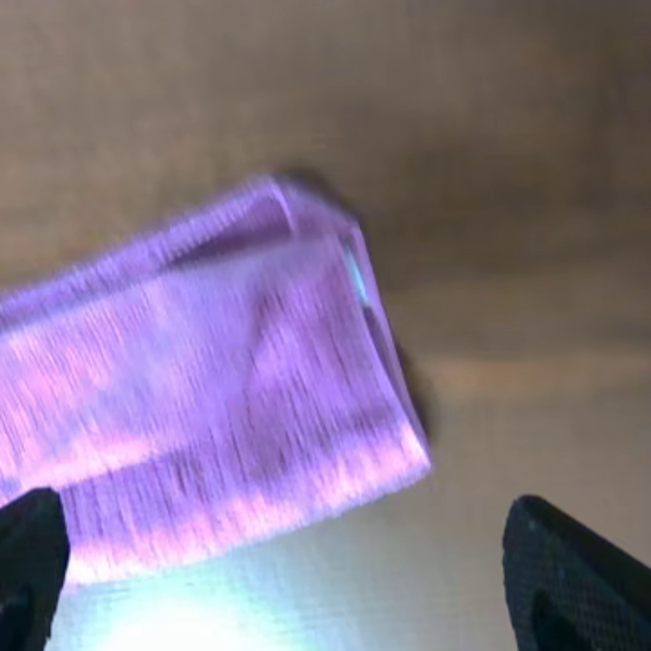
The approach-axis offset between the TCP and the purple cloth @ (170, 386) is 9.2 cm.
With respect to the gripper tips, the lateral displacement of the purple cloth @ (170, 386) is 3.6 cm to the left.
